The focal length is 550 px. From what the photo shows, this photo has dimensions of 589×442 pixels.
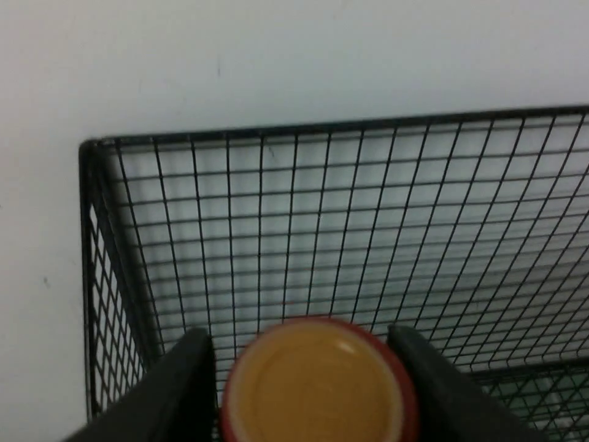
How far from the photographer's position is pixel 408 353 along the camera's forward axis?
9.9 centimetres

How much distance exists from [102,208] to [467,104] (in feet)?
0.485

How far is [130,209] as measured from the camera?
0.227m

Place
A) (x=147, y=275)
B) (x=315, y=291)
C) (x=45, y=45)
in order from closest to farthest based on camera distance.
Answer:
(x=45, y=45)
(x=147, y=275)
(x=315, y=291)

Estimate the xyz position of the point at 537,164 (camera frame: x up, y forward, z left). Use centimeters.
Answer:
(2.4, 24.2, -10.5)

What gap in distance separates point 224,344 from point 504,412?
0.837 feet

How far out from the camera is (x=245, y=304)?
0.296 meters

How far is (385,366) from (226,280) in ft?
0.633

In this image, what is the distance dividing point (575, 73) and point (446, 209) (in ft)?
0.255

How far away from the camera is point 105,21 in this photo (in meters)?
0.169

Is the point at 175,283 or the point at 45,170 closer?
the point at 45,170

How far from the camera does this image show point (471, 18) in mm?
191

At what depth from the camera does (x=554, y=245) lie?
0.301 metres

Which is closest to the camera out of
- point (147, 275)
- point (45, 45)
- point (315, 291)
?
point (45, 45)

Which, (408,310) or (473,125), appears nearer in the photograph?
(473,125)

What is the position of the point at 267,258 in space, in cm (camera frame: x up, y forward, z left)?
(-1.8, 27.0, 1.3)

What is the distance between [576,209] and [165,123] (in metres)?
0.205

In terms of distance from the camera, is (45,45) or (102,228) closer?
(45,45)

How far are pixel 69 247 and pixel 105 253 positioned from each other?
0.019 meters

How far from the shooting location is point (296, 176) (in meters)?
0.231

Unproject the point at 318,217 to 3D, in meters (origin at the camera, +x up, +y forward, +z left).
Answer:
(0.002, 0.250, -0.011)

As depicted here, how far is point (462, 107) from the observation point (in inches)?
8.62

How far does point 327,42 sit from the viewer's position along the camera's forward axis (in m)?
0.188
